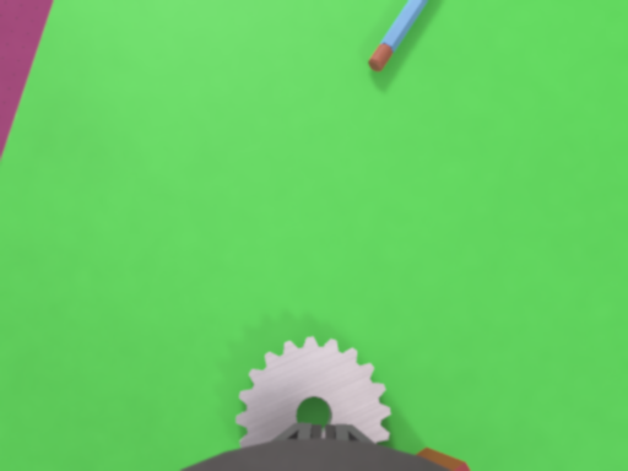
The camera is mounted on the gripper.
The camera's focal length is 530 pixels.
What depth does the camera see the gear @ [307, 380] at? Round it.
19 cm

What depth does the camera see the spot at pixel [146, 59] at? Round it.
23 cm

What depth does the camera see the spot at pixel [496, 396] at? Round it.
20 cm

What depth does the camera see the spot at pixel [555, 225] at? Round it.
23 cm

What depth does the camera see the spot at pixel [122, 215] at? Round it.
21 cm

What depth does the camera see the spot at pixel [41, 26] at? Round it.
126 cm

